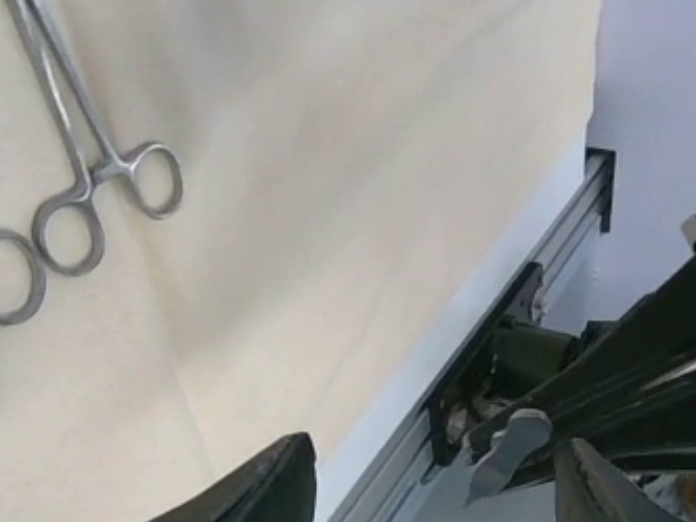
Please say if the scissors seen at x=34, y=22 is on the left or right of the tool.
Going by the photo, left.
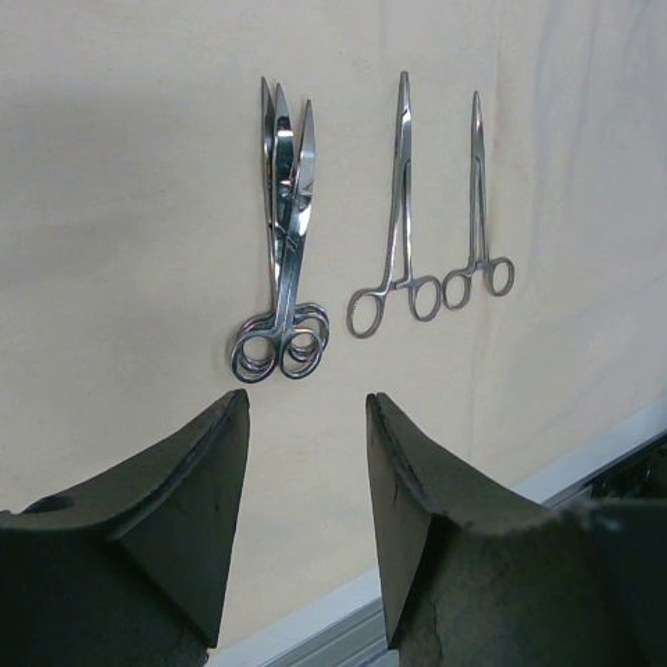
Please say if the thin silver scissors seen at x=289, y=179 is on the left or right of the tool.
Going by the photo, left.
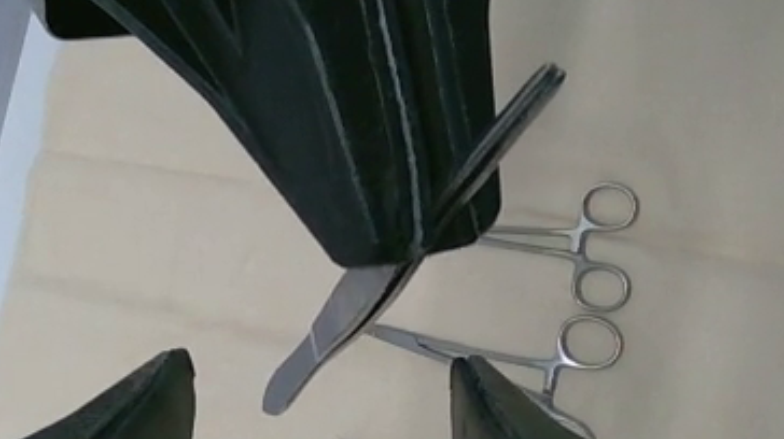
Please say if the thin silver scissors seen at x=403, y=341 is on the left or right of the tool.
Going by the photo, right.
